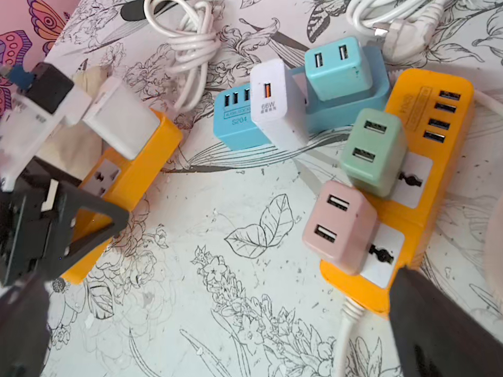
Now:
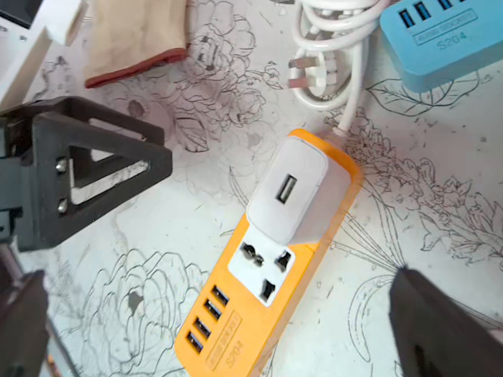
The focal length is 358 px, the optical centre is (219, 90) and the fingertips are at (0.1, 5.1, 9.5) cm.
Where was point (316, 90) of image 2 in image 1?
[191, 245]
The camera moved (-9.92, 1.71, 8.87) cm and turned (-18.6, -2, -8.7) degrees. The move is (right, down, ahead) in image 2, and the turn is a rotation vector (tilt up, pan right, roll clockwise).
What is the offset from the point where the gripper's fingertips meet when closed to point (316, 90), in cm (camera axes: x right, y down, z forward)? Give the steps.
Same point in image 1: (191, 245)
Lens distortion: small
Without the rotation = (191, 245) rotated by (18.6, 2, 8.7) degrees = (192, 116)
Shift in x = 192 - 316 = -124 px
Pixels from centre = 192 - 219 = -27 px
Depth = (focal length * move right - pixels from centre * move ahead) / shift = (358 * (-9.92) - (-27) * 8.87) / (-124) = (-3551.36 - (-239.49)) / (-124) = -3311.87 / (-124) = 26.7 cm
Right of the camera = (x - centre x) * depth / focal length = (316 - 219) * 26.7 / 358 = 7.2 cm
Down from the camera = (y - centre y) * depth / focal length = (90 - 90) * 26.7 / 358 = 0.0 cm
Offset = (right, down, depth) - fingertips = (7.2, 0.0, 26.7) - (0.1, 5.1, 9.5) = (7.1, -5.1, 17.2) cm
Between the fingers? no
